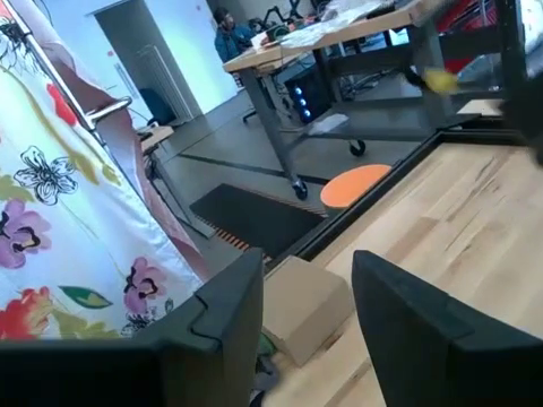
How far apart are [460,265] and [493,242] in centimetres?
5.3

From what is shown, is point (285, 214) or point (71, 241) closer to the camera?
point (71, 241)

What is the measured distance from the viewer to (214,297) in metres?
0.073

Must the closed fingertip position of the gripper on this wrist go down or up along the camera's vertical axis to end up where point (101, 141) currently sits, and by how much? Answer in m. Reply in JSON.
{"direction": "up", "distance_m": 0.201}

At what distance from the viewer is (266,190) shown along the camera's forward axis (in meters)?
2.957

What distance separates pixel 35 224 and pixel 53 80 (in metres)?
0.399

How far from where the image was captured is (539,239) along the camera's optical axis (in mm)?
424

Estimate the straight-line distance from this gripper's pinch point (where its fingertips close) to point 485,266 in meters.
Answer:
0.400

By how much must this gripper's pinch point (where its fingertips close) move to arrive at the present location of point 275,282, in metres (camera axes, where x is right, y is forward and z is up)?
(-0.007, 0.370, -0.083)

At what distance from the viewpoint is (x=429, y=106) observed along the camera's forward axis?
4.240 ft

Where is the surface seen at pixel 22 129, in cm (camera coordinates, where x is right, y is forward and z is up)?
(-65.8, 97.3, 19.6)

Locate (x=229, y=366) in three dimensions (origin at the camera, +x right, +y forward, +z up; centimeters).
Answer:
(-0.7, 6.3, -2.8)

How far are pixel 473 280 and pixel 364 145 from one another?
254.9 cm

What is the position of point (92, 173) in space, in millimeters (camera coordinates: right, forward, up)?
(-522, 1075, 87)

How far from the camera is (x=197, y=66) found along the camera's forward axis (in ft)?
19.133

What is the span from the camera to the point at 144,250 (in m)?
1.201

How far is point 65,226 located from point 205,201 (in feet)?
7.256

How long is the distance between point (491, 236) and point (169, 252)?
101.0cm

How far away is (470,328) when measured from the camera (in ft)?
0.200

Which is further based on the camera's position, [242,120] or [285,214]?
[242,120]

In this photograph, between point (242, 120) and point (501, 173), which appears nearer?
point (501, 173)

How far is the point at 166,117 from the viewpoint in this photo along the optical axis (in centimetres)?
604.2

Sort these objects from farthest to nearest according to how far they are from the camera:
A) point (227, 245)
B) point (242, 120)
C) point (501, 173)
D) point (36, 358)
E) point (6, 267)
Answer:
point (242, 120)
point (227, 245)
point (6, 267)
point (501, 173)
point (36, 358)

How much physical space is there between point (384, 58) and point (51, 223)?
1.832 metres

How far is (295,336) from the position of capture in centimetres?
40.0

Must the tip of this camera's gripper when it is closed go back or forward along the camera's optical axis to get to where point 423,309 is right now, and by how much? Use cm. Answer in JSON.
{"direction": "back", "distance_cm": 4.1}

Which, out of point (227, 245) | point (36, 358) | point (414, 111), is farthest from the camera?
point (227, 245)
